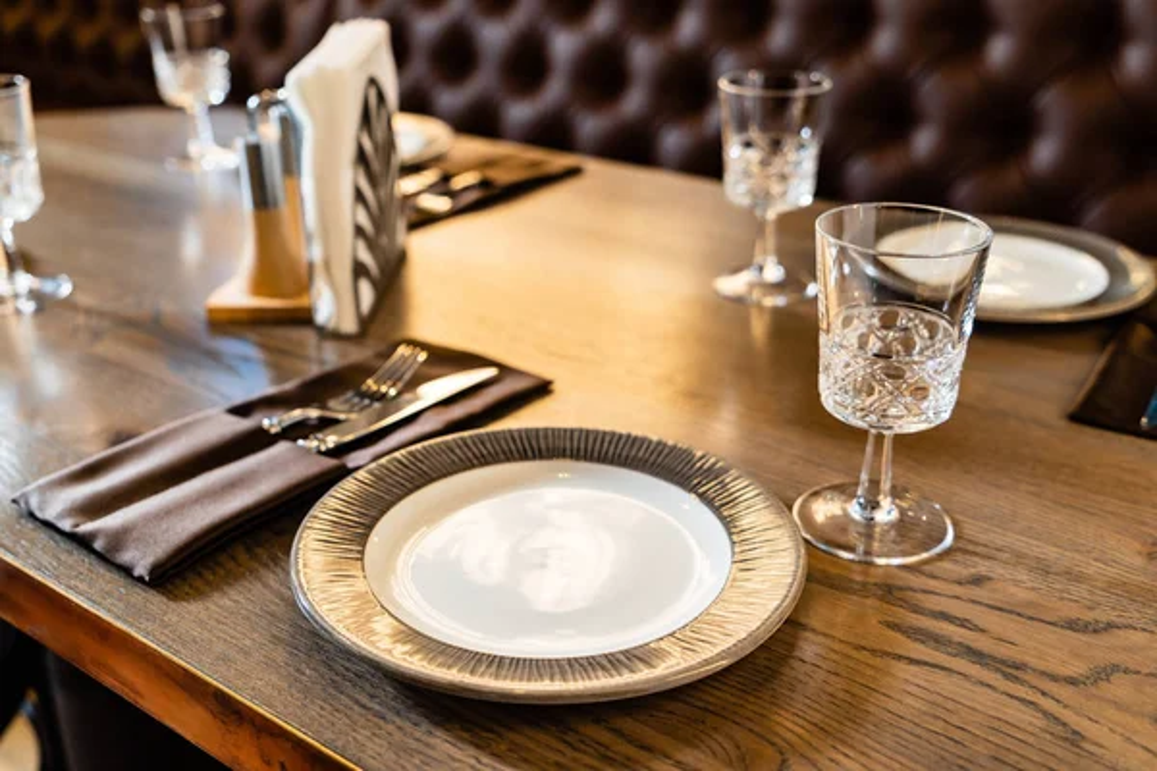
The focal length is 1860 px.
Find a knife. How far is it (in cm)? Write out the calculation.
Location: (398, 409)
Edges: (305, 448), (496, 367)
Size in the image = √((496 - 305)² + (448 - 367)²) = 207 px
Physical size ≈ 10.1 cm
Distance from the camera = focal length × physical size / size in the image = 1860 × 10.1 / 207 = 90.8 cm
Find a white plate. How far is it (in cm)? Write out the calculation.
Location: (550, 563)
Edges: (292, 563), (805, 567)
Size in the image = √((805 - 292)² + (567 - 563)²) = 513 px
Physical size ≈ 21.4 cm
Distance from the camera = focal length × physical size / size in the image = 1860 × 21.4 / 513 = 77.6 cm
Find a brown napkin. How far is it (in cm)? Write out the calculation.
Location: (234, 467)
Edges: (53, 525), (542, 378)
Size in the image = √((542 - 53)² + (525 - 378)²) = 511 px
Physical size ≈ 23.2 cm
Distance from the camera = focal length × physical size / size in the image = 1860 × 23.2 / 511 = 84.4 cm
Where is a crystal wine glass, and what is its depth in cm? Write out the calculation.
Location: (891, 363)
Edges: (868, 559), (907, 205)
Size in the image = √((907 - 868)² + (559 - 205)²) = 356 px
Physical size ≈ 15.4 cm
Distance from the camera = focal length × physical size / size in the image = 1860 × 15.4 / 356 = 80.5 cm
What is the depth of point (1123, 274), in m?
1.06
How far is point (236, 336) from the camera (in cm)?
102.8
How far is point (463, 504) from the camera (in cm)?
82.1
